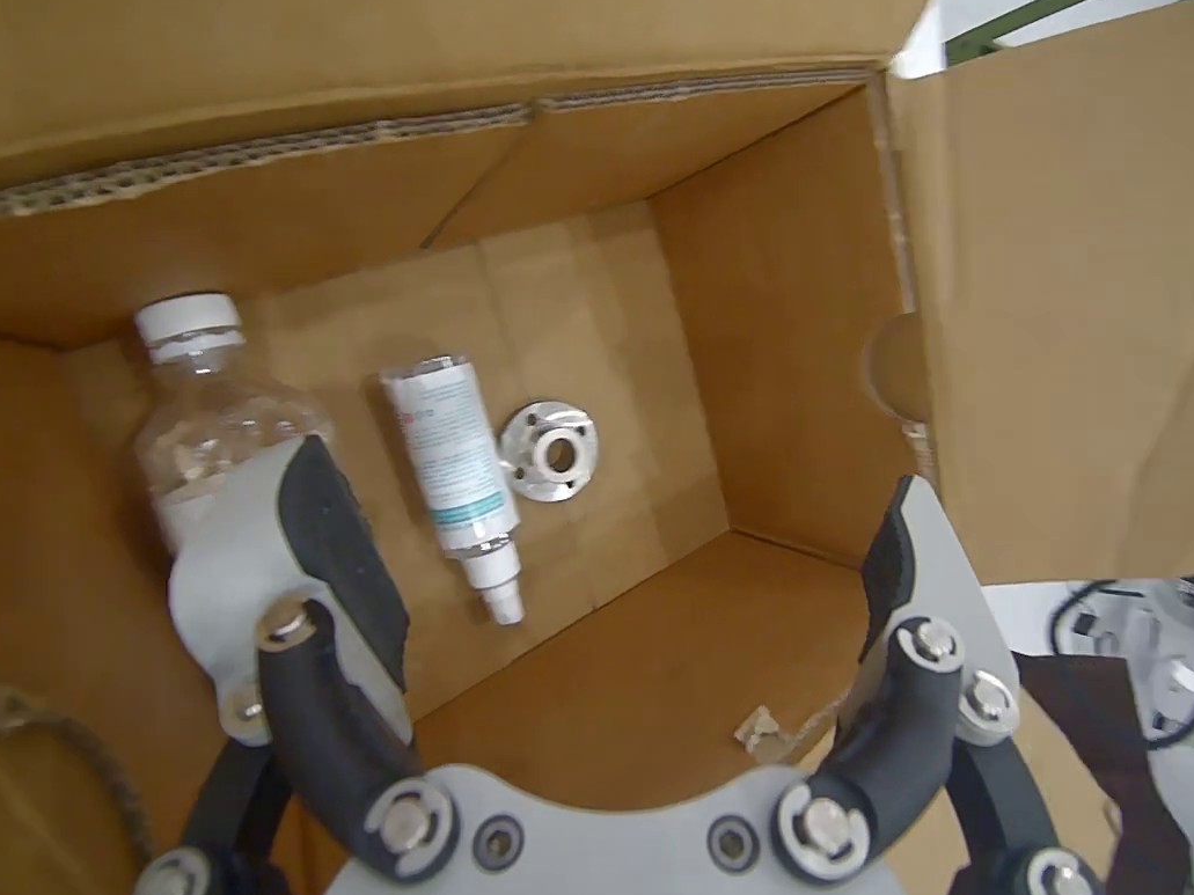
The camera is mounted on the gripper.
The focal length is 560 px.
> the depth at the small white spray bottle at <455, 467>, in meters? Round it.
around 0.26 m
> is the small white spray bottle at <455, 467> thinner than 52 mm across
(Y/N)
Y
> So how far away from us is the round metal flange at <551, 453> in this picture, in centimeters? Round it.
around 31 cm
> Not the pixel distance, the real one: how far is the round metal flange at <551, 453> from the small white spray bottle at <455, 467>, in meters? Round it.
around 0.07 m
